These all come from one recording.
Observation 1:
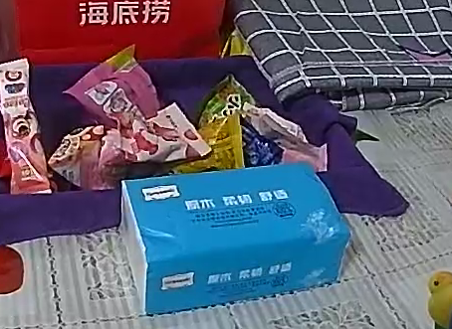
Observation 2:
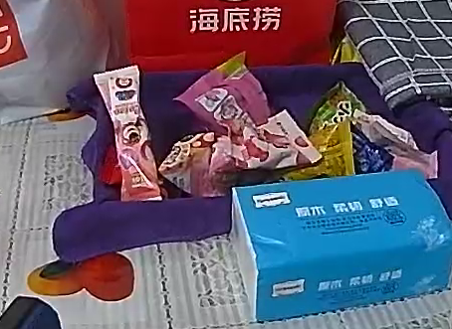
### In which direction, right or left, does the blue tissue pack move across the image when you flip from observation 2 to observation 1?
left

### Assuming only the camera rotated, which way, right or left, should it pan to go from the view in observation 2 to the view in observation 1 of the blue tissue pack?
right

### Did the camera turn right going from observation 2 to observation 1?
yes

